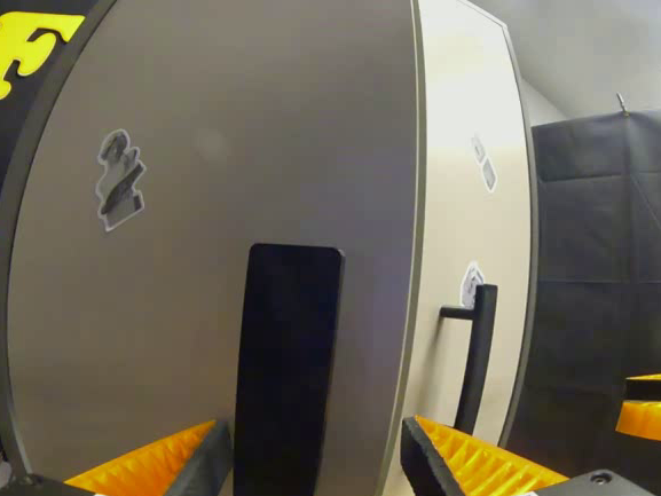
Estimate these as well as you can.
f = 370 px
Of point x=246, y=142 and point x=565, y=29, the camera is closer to point x=246, y=142.
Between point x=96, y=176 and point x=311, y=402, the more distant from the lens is point x=96, y=176.
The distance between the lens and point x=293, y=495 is five inches.
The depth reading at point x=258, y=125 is six inches.
